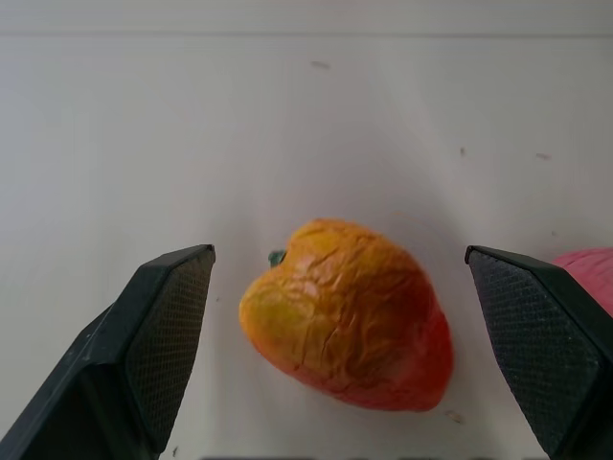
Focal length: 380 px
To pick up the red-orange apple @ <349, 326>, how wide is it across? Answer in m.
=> My estimate is 0.045m.
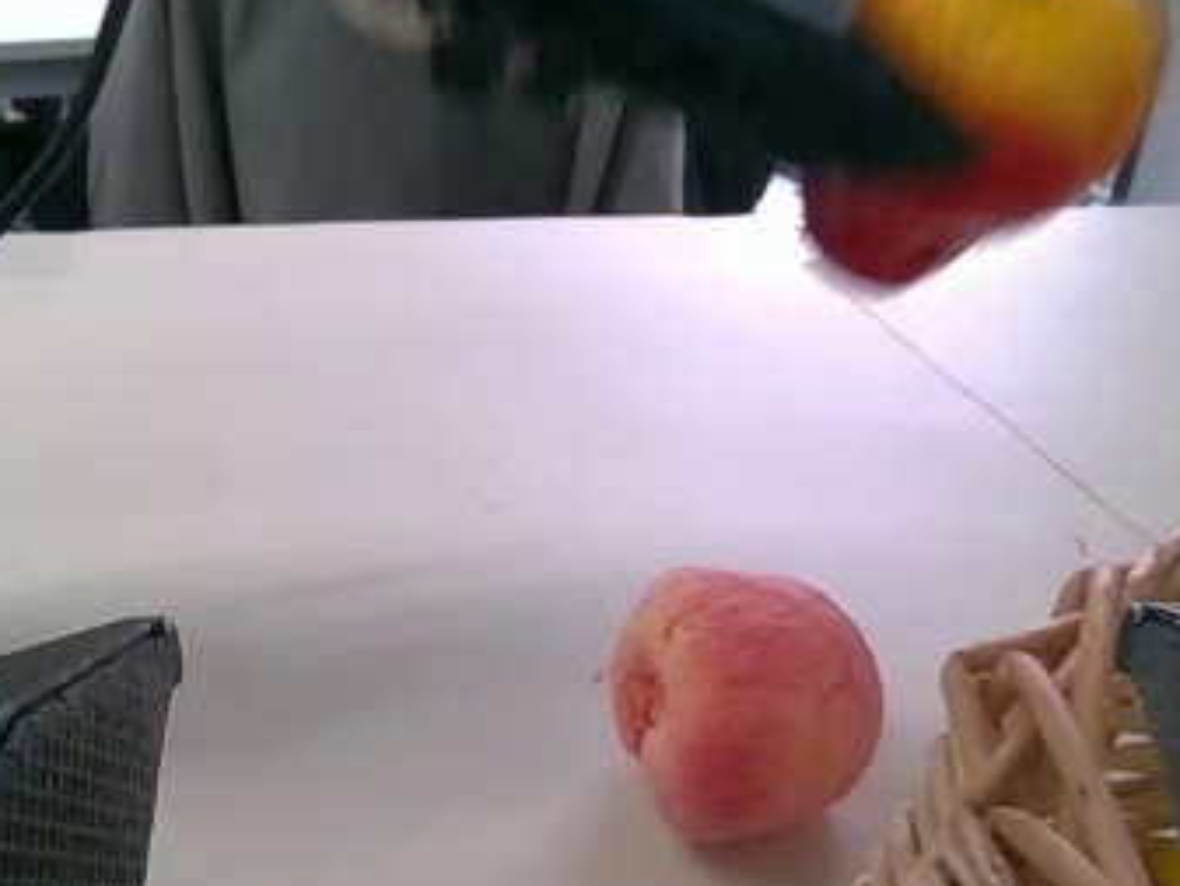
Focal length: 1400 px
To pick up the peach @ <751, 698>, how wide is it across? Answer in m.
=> My estimate is 0.059m.
